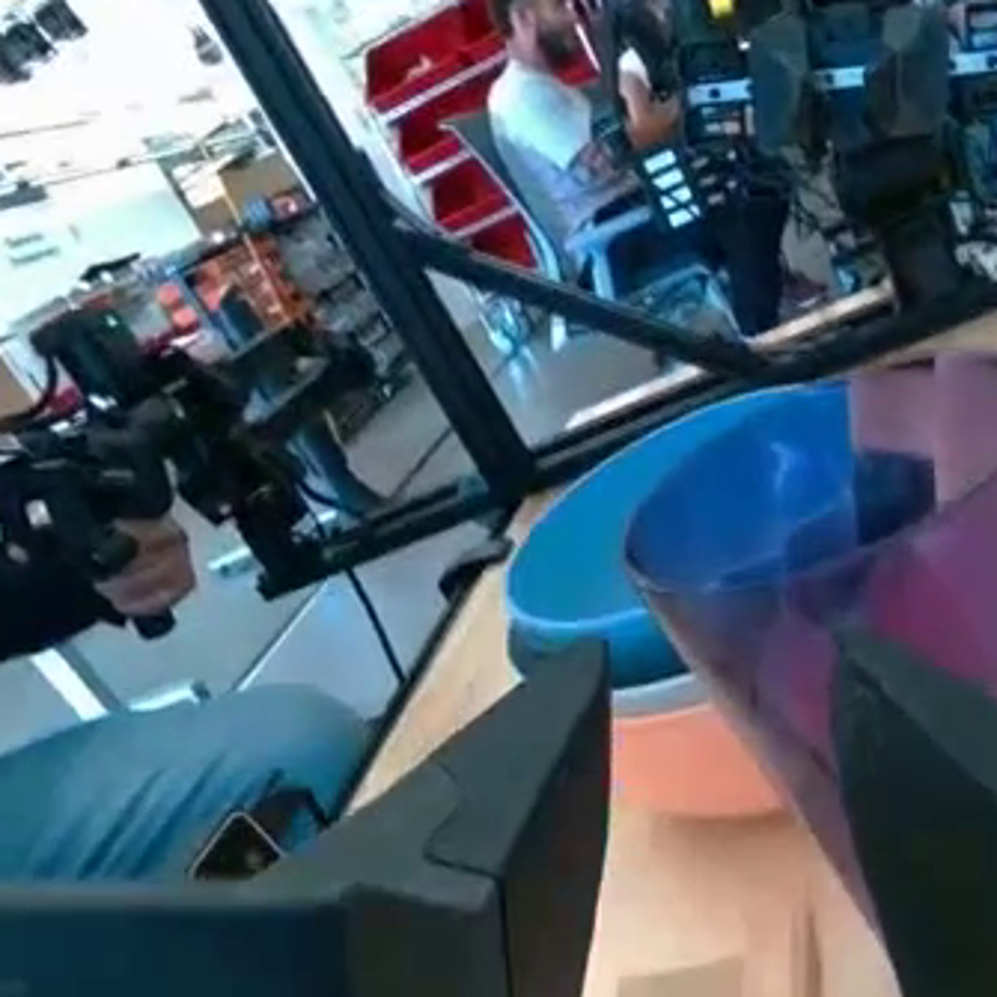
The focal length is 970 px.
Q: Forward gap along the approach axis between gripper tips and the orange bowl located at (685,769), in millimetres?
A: about 167 millimetres
